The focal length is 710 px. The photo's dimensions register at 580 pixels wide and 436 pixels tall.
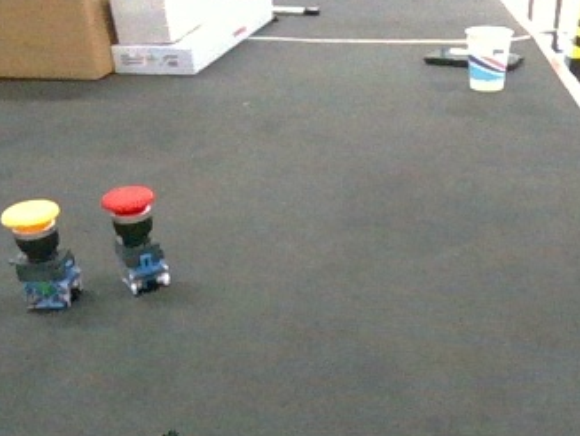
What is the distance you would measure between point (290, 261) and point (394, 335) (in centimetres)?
15.1

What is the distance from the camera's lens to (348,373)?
1.564 feet

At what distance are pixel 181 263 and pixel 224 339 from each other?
0.433ft

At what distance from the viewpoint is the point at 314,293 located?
1.904ft

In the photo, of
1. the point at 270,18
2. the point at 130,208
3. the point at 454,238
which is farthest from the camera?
the point at 270,18

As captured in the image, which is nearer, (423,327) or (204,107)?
(423,327)

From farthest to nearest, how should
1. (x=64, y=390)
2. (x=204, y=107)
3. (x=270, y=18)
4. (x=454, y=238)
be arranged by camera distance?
(x=270, y=18) → (x=204, y=107) → (x=454, y=238) → (x=64, y=390)

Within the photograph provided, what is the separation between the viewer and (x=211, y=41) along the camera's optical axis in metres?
1.332

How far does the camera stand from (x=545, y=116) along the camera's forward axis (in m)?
0.993

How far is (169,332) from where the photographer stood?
1.771ft

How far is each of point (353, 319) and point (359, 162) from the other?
0.358 m

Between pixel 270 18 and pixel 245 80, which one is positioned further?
pixel 270 18

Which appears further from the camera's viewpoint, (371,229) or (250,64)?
(250,64)

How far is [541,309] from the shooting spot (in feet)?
1.756

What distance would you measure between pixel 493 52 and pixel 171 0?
0.540 metres

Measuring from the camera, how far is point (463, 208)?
72.3 centimetres

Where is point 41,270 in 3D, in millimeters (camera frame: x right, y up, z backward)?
(-182, -41, -566)

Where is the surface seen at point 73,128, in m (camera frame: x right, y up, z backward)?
(-0.281, 0.115, -1.022)

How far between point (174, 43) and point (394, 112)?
431 mm

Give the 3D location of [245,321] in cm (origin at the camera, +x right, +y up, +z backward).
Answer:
(-3.3, -7.9, -54.6)

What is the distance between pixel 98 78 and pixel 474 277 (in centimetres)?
85.2

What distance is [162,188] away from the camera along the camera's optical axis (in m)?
0.814

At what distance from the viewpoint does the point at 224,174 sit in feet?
2.779
